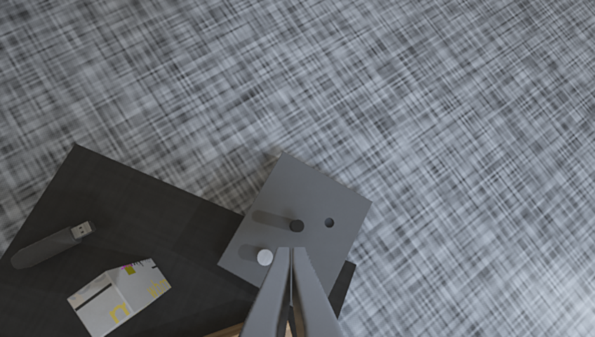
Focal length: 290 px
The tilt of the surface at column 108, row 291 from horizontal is 0°.
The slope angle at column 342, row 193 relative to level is 0°.
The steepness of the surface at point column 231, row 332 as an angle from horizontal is 90°.
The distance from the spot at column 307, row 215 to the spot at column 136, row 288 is 12cm.
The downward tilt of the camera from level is 76°.
